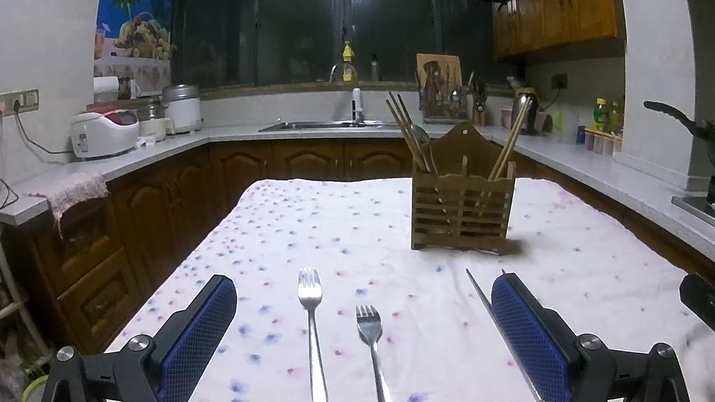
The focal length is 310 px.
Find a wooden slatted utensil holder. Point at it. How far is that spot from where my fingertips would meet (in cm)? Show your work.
Where the fingertips would meet: at (361, 268), depth: about 13.1 cm
Wooden slatted utensil holder: at (462, 207), depth: about 42.5 cm
Ahead = object depth - fingertip depth = 42.5 - 13.1 = 29.4 cm
Right of the fingertips: about 14.3 cm
Down from the fingertips: about -0.6 cm
Total distance = sqrt(ahead^2 + right^2 + down^2) = sqrt(29.4^2 + 14.3^2 + (-0.6)^2) = 32.7 cm
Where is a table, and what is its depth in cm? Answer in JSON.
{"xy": [278, 225], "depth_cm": 54.0}
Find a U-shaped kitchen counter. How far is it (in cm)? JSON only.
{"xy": [238, 133], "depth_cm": 149.5}
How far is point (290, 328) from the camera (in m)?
0.29
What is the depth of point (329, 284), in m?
0.37
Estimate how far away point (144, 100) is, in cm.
148.3
